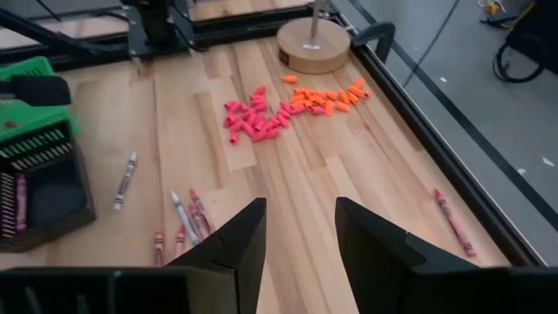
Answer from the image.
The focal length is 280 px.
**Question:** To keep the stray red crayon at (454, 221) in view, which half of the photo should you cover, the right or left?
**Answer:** Left

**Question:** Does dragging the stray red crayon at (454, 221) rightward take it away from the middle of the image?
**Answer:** Yes

